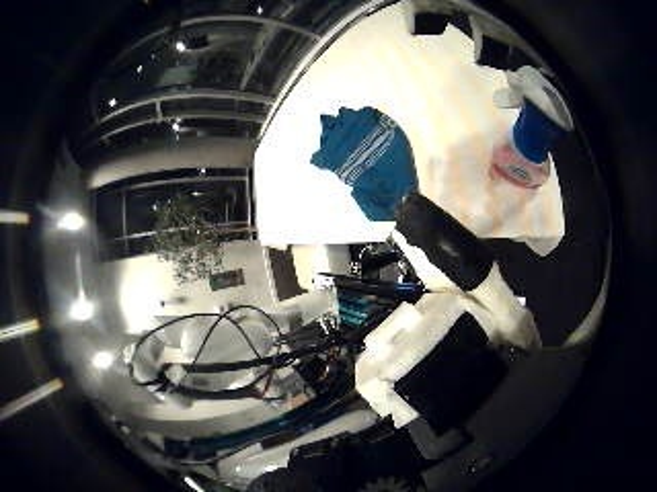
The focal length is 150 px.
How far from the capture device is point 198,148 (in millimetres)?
1949

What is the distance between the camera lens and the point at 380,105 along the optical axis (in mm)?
333

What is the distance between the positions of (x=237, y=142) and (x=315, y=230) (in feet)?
10.06

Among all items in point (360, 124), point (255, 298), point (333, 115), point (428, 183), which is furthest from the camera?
point (255, 298)

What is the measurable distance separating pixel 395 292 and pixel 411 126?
16.04 inches

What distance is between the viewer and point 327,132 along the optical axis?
503mm

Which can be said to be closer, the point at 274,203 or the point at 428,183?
the point at 428,183

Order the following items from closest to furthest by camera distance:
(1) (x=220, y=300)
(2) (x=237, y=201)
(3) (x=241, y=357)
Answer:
(3) (x=241, y=357) < (1) (x=220, y=300) < (2) (x=237, y=201)

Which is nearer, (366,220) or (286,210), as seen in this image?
(366,220)

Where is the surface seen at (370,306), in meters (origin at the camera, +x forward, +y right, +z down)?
(0.391, 0.117, 0.173)

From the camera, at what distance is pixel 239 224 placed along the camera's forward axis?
3376 mm

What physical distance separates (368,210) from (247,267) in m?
3.27

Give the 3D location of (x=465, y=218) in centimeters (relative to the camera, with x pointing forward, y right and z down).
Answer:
(24.2, 27.6, -4.8)

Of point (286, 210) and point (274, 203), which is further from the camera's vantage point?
point (274, 203)

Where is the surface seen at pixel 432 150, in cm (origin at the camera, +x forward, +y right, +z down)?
(26.8, 23.2, -20.3)

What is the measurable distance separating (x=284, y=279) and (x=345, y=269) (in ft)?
7.06

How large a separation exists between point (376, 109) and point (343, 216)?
13.61 inches

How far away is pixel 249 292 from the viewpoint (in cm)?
299.1

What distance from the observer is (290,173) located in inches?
31.28

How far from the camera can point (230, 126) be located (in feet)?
9.83

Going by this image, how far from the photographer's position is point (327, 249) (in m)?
1.31

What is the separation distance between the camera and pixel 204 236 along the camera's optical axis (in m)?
1.84

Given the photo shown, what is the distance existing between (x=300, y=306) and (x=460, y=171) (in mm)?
526
